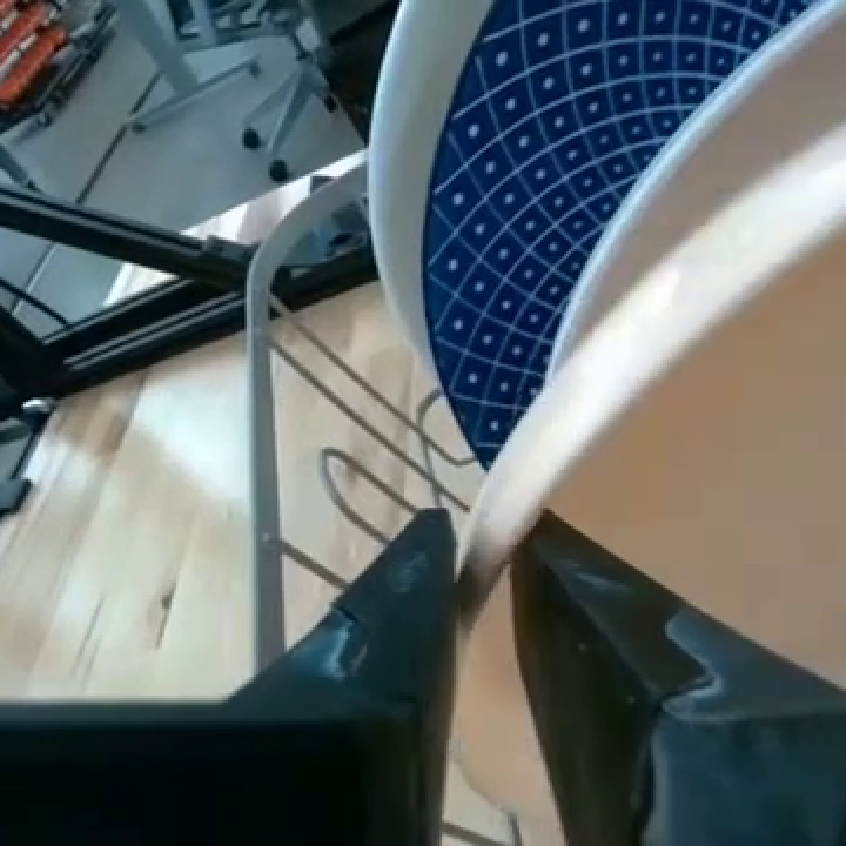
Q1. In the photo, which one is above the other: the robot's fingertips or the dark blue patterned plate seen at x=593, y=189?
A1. In the photo, the dark blue patterned plate seen at x=593, y=189 is above the robot's fingertips.

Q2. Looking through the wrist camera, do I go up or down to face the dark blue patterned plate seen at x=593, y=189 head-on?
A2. Go up.

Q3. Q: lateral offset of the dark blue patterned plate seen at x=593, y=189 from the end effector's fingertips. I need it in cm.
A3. Approximately 3.5 cm right.

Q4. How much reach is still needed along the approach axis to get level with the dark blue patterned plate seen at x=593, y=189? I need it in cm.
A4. It's 9.5 cm.

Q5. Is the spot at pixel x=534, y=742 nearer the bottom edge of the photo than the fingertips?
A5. Yes.

